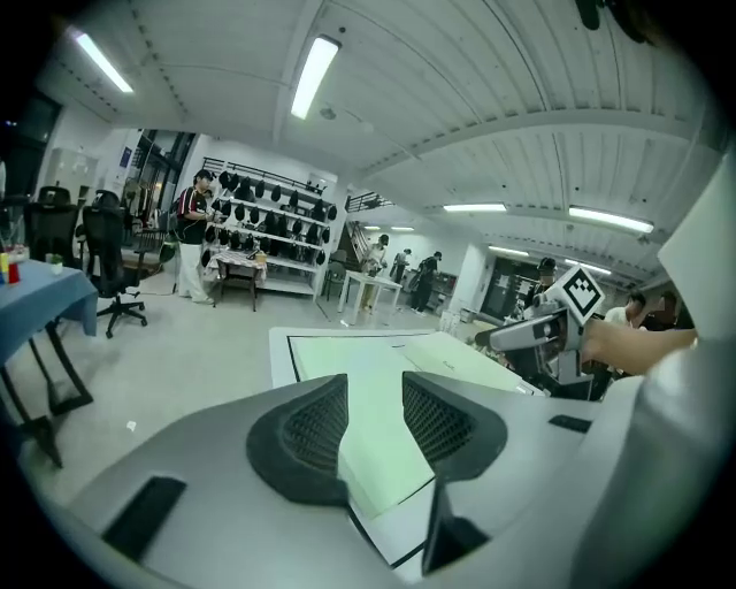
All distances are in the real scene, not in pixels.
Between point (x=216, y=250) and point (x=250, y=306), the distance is 3.5 feet.
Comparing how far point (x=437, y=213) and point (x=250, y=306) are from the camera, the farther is point (x=437, y=213).
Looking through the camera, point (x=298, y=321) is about 7.5 feet away.
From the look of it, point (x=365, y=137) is 7.4 feet from the camera.
